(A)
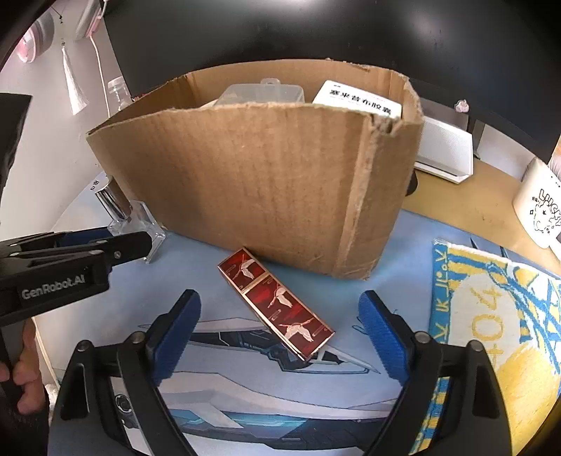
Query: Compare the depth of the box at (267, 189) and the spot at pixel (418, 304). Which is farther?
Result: the spot at pixel (418, 304)
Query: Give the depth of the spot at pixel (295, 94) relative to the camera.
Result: ~107 mm
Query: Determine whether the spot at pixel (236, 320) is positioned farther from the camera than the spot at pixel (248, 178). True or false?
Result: true
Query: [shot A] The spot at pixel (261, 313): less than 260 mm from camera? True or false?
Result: true
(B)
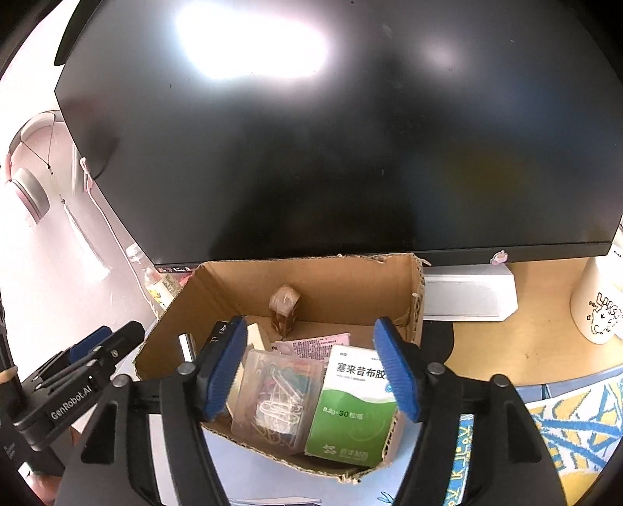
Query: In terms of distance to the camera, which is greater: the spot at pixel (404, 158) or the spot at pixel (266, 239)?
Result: the spot at pixel (266, 239)
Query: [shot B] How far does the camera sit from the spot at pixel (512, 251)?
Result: ~149 mm
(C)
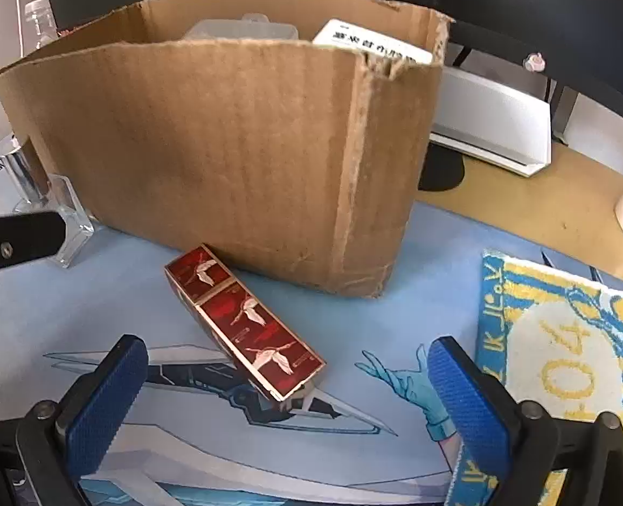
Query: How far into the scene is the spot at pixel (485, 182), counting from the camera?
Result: ~223 mm
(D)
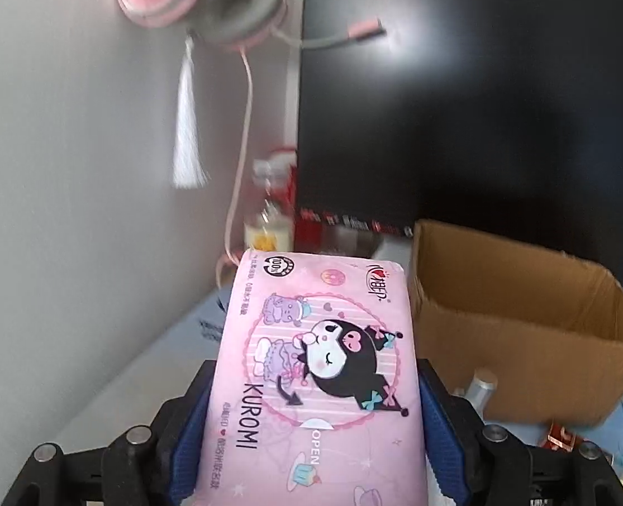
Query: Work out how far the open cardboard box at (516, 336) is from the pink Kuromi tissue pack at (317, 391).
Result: ~170 mm
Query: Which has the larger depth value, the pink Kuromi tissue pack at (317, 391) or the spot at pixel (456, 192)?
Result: the spot at pixel (456, 192)
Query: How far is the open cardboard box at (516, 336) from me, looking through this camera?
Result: ~195 mm
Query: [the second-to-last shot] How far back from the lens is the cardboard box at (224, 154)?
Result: ~97 mm
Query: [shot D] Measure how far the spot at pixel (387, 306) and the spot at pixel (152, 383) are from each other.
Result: ~242 mm
